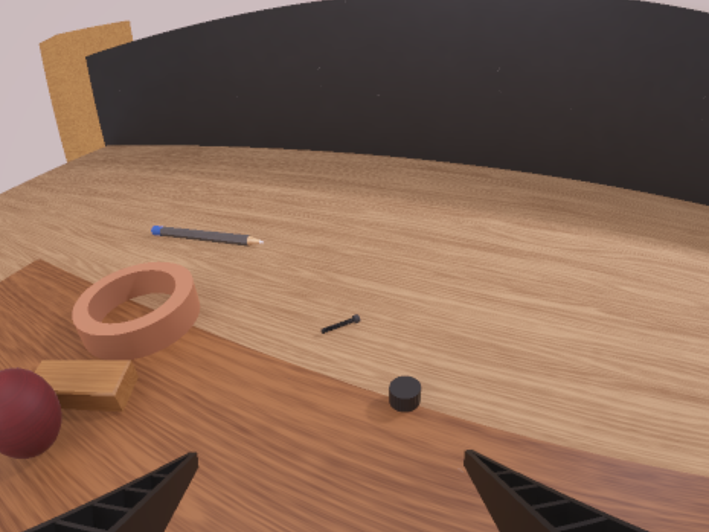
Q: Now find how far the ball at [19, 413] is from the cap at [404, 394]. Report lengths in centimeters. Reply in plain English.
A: About 21.5 cm.
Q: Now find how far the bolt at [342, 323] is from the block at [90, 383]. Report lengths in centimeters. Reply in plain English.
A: My estimate is 17.5 cm.
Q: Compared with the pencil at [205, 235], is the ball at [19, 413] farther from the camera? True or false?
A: False
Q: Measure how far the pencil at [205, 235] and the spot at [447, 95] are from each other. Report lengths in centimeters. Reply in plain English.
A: Estimated: 36.8 cm.
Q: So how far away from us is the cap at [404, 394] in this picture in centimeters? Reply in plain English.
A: I'd say 23.9 cm.
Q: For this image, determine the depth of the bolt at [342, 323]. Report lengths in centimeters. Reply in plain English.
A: Around 31.0 cm.
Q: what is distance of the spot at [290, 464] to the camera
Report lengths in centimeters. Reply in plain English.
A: Somewhere near 21.4 cm.
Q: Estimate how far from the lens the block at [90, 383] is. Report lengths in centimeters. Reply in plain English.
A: The depth is 24.2 cm.
